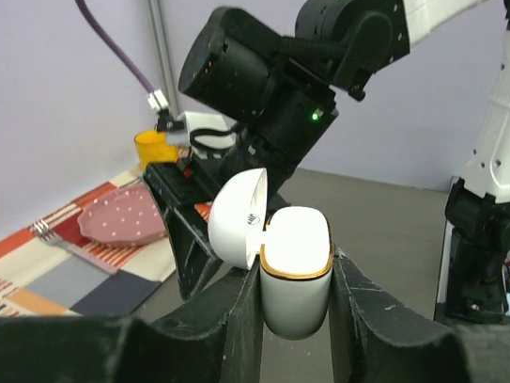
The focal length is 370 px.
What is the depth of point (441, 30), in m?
0.67
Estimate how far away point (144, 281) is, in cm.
54.7
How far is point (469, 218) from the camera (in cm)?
46.5
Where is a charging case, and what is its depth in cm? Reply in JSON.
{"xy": [292, 244], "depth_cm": 11.2}
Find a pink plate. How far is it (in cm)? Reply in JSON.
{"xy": [121, 219], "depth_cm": 67.5}
